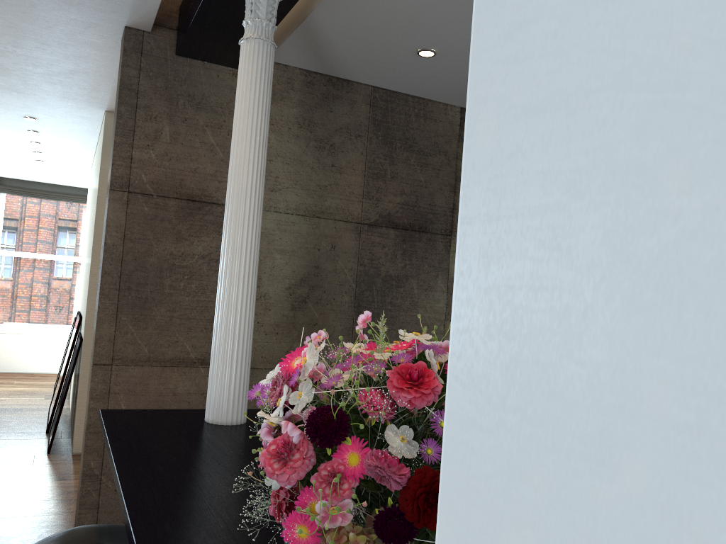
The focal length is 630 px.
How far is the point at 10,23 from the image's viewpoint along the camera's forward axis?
377cm

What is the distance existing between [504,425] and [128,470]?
1850 millimetres

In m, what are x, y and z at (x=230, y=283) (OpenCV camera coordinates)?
(-0.57, 0.05, 2.68)

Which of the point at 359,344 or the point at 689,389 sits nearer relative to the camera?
the point at 689,389

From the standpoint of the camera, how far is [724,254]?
0.21 meters

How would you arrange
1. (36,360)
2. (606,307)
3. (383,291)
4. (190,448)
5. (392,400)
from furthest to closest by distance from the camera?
(36,360) > (383,291) > (190,448) > (392,400) > (606,307)

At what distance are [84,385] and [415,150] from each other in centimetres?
347

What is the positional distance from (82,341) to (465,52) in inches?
157

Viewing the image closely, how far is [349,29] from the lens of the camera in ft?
11.4

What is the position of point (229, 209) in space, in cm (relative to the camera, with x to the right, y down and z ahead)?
(-58, -27, 271)

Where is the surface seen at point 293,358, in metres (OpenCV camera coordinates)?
(-0.13, 0.17, 1.21)

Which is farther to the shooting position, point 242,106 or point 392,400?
point 242,106

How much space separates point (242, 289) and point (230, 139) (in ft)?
5.16

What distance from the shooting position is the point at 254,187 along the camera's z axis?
2713 mm

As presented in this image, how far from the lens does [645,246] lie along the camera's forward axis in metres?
0.24

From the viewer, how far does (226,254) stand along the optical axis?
2.69m

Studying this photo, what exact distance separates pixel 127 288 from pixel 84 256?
4312mm

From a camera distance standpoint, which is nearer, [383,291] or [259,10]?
[259,10]

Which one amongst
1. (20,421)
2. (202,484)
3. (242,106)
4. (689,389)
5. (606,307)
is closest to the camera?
(689,389)

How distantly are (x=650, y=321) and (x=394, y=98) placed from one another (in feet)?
14.4

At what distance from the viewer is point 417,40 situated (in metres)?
3.55

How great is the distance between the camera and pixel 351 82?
4288mm

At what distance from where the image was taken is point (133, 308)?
368 centimetres
